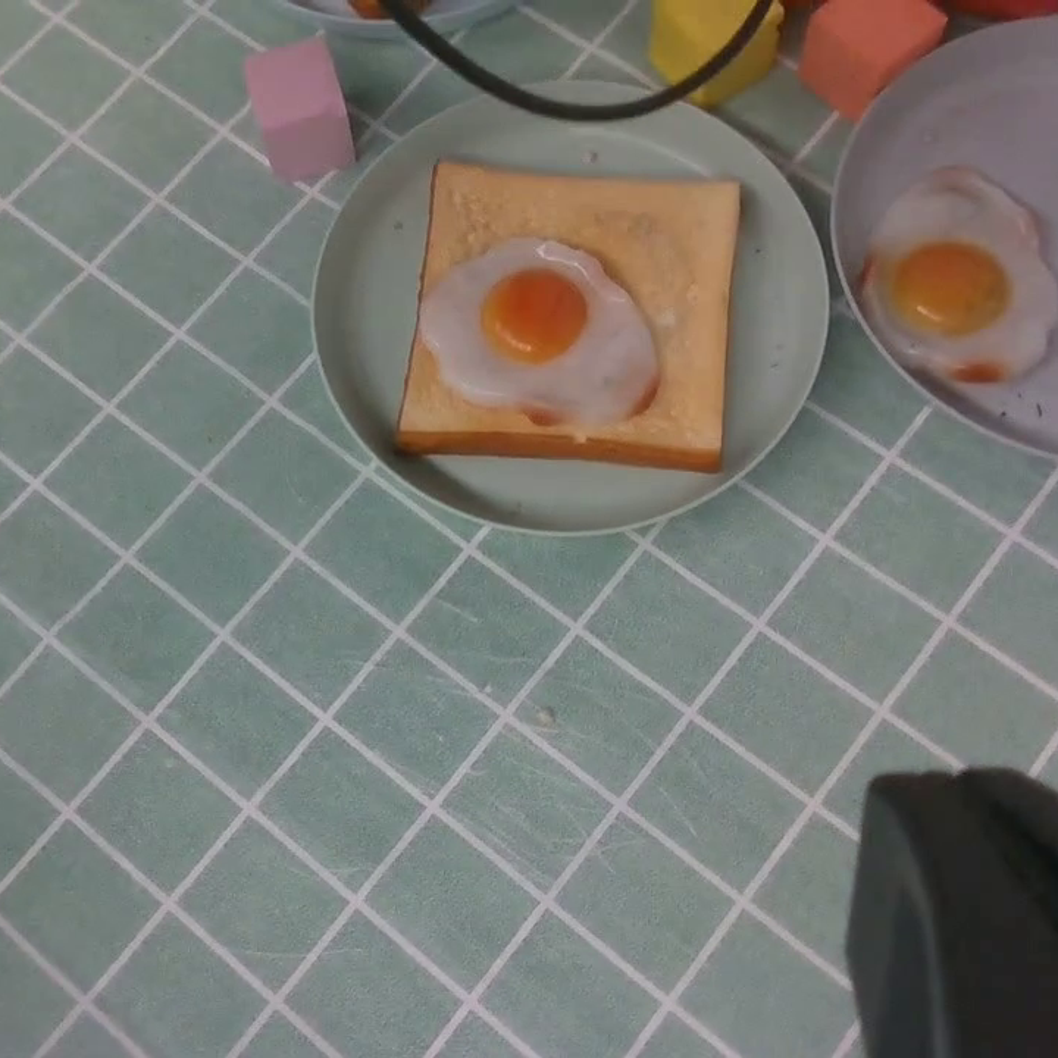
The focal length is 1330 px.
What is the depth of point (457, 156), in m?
0.529
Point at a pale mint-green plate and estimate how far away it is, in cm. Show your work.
Pixel: (519, 494)
Edge pixels: (313, 310), (826, 325)
Size in the image = √((826 - 313)² + (325 - 310)²) = 513 px
Real size ≈ 18.8 cm
Distance from the camera = focal length · real size / size in the image = 1330 · 18.8 / 513 = 48.7 cm
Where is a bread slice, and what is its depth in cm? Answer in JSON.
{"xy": [657, 225], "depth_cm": 49.6}
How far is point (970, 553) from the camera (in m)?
0.462
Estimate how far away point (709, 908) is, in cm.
43.0
